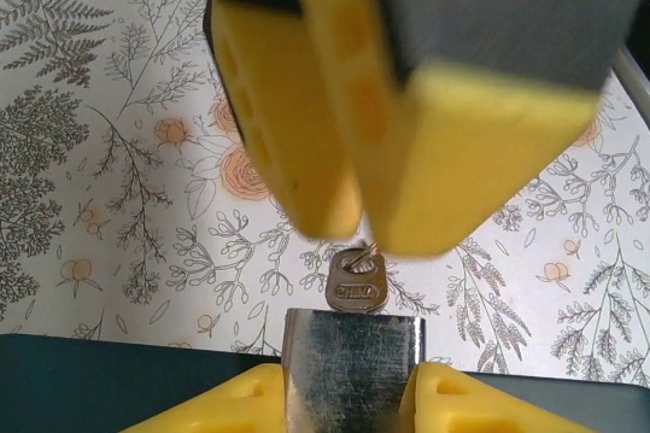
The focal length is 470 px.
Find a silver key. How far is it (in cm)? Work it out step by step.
Position in the image: (357, 281)
Opposite edges: (328, 277), (386, 277)
Size in pixels = 386 - 328 = 58 px
Physical size ≈ 1.3 cm
Distance from the camera = focal length · physical size / size in pixels = 470 · 1.3 / 58 = 10.5 cm
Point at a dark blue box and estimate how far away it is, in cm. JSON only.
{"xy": [35, 410], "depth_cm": 9.8}
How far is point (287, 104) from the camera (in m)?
0.11
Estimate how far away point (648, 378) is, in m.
0.24
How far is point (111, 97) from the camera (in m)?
0.29
